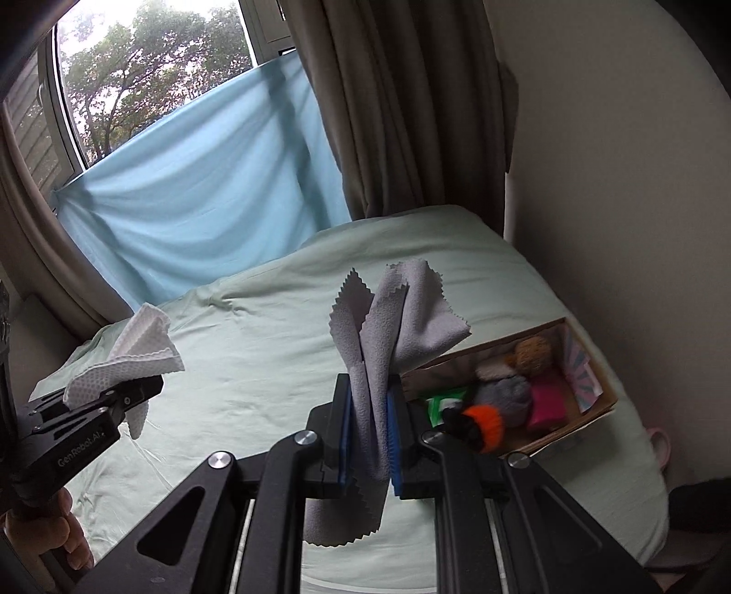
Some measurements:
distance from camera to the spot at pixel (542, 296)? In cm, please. 50.3 centimetres
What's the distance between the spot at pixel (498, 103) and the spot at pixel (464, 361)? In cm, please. 72.6 centimetres
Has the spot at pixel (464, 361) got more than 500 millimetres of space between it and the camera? Nope
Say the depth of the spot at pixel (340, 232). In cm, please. 74.9 centimetres
